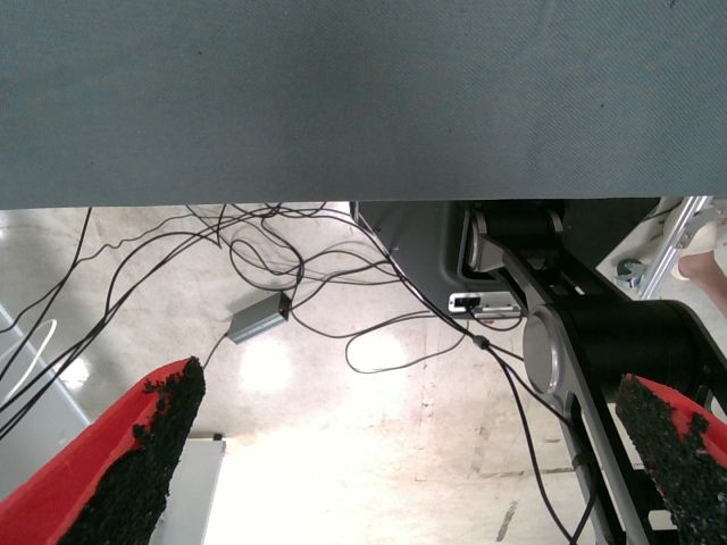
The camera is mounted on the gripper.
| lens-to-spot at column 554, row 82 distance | 171 millimetres |
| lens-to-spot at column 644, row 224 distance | 1281 millimetres |
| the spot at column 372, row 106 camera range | 174 millimetres |
